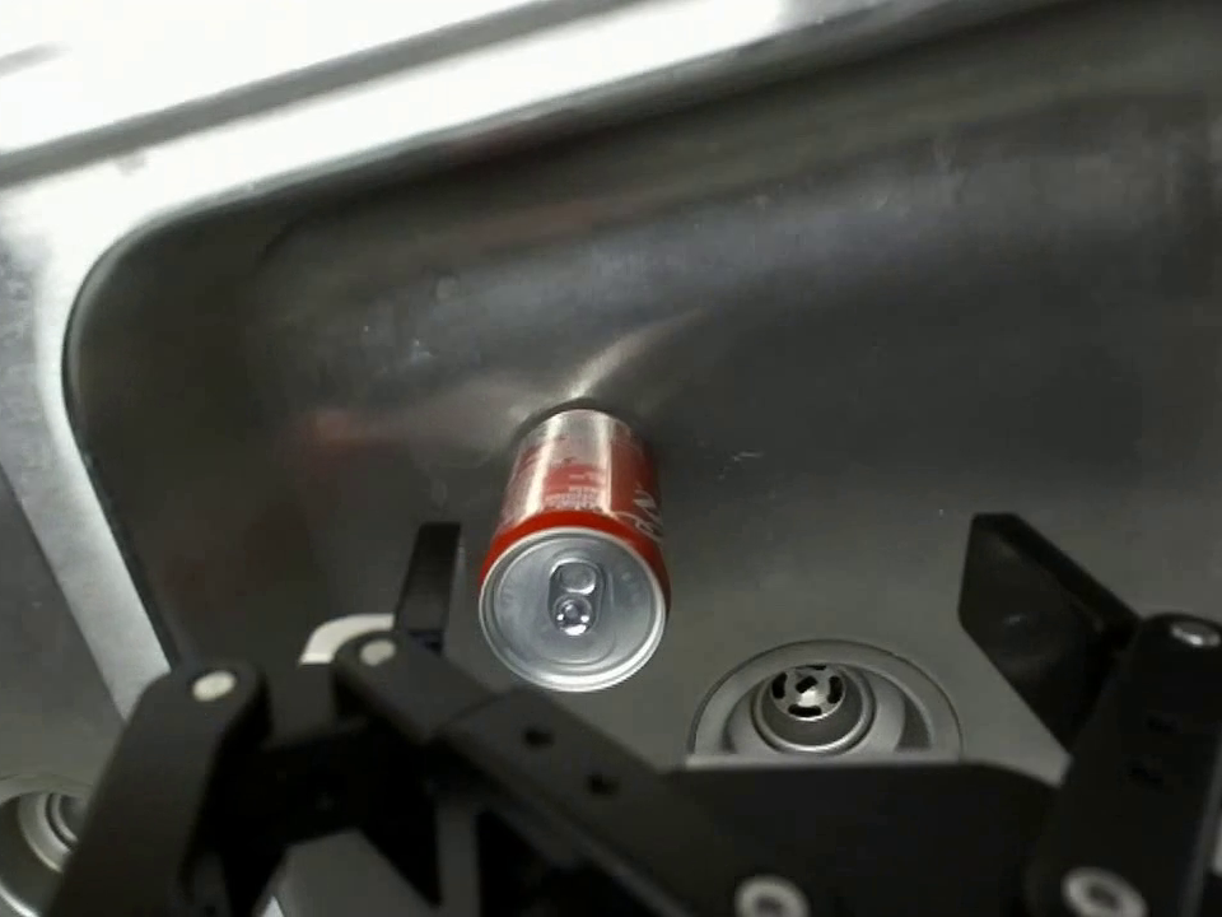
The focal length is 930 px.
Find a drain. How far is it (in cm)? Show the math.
Position in the image: (821, 698)
Opposite edges: (708, 699), (945, 699)
Apparent size = 945 - 708 = 237 px
Real size ≈ 9.8 cm
Distance from the camera = focal length × real size / apparent size = 930 × 9.8 / 237 = 38.5 cm
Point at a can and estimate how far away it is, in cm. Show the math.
Position in the image: (573, 577)
Opposite edges: (492, 540), (661, 559)
Apparent size = √((661 - 492)² + (559 - 540)²) = 170 px
Real size ≈ 5.0 cm
Distance from the camera = focal length × real size / apparent size = 930 × 5.0 / 170 = 27.4 cm
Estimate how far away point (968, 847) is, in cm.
8.6
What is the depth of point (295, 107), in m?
0.202
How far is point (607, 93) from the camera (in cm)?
20.0
